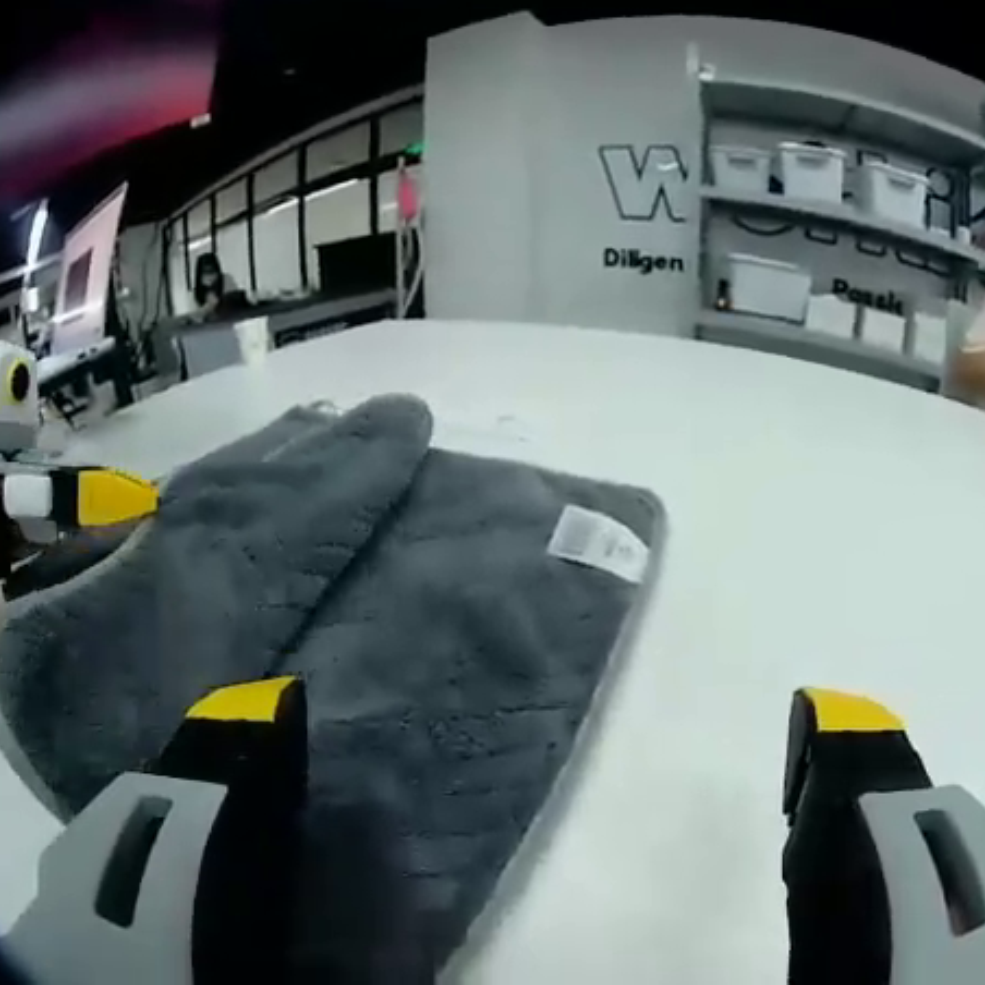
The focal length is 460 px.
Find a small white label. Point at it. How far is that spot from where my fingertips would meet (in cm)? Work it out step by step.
Where the fingertips would meet: pixel (571, 670), depth ~ 12.8 cm
Small white label: pixel (591, 539), depth ~ 23.6 cm
Ahead = object depth - fingertip depth = 23.6 - 12.8 = 10.8 cm
Right of the fingertips ~ 1.9 cm
Down from the fingertips ~ -2.6 cm
Straight-line distance = sqrt(ahead**2 + right**2 + down**2) = sqrt(10.8**2 + 1.9**2 + (-2.6)**2) = 11.3 cm
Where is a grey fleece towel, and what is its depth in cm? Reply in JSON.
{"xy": [365, 561], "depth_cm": 22.6}
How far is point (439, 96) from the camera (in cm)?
210.5
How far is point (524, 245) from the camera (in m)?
2.466
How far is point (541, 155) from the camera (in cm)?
219.3
